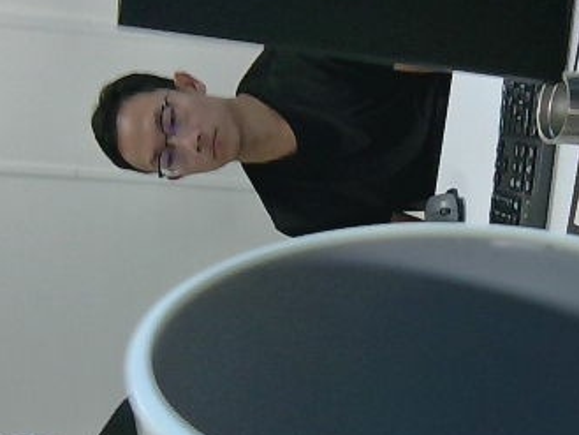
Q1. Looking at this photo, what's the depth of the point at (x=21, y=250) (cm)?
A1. 255 centimetres

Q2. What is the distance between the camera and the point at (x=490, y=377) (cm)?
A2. 13 centimetres

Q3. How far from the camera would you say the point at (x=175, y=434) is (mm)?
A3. 92 millimetres

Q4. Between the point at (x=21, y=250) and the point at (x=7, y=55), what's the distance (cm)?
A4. 58 centimetres

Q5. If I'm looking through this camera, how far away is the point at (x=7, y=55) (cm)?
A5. 242 centimetres

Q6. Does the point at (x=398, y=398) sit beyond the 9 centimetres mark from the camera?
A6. yes

